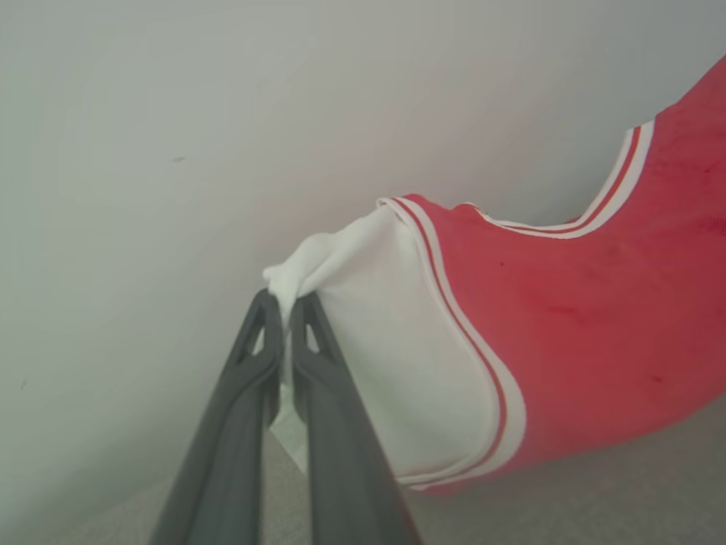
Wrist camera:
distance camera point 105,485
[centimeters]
40.9 centimeters
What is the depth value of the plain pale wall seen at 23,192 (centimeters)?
24.5 centimeters
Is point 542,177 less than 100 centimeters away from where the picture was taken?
yes
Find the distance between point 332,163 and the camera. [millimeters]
335 millimeters
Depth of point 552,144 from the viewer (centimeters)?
42.6 centimeters
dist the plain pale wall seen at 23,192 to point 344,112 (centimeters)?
23.7 centimeters
